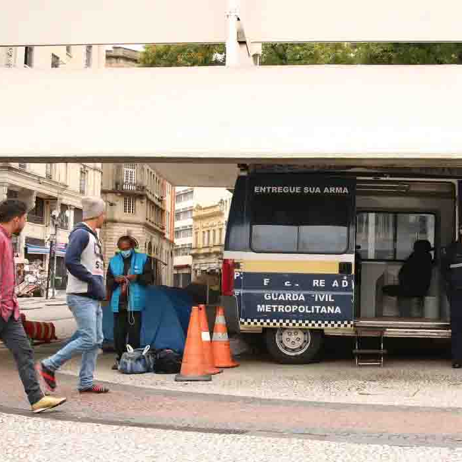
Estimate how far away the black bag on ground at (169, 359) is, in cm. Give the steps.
Edge pixels: (153, 361), (181, 361)
Actual size ≈ 32.4 cm
Size in pixels = 181 − 153 = 28 px
Focal length ≈ 890 px
Distance = focal length × actual size / size in pixels = 890 × 32.4 / 28 = 1029.9 cm
